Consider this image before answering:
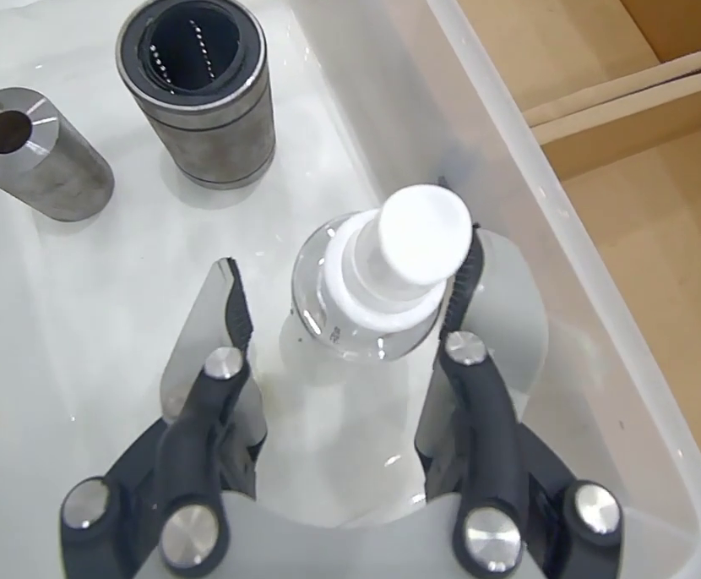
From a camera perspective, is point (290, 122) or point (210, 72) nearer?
point (210, 72)

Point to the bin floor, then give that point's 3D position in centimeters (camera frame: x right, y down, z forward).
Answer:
[339, 438], at (-0.7, 6.7, 18.9)

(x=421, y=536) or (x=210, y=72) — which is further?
(x=210, y=72)

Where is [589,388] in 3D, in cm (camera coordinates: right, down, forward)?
(7.3, 3.1, 12.4)

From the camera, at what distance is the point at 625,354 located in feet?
0.351

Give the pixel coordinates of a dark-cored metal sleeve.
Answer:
[203,98]

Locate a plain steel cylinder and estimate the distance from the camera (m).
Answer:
(34, 163), 0.141 m

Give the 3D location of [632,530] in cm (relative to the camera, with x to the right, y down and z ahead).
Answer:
(8.4, 7.3, 11.9)

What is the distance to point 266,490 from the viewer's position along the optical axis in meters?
0.183

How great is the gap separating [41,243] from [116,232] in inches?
1.34

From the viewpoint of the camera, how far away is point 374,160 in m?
0.204

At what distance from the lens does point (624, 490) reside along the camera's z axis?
4.93 inches

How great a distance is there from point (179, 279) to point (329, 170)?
0.091m

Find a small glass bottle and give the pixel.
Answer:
(355, 330)

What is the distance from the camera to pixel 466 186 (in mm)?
140

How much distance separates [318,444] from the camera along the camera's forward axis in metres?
0.187

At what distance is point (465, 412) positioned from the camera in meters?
0.077

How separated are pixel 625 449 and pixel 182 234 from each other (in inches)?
7.68

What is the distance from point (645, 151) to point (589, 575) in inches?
9.88

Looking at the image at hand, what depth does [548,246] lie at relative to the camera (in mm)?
114

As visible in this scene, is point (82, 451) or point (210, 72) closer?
point (210, 72)
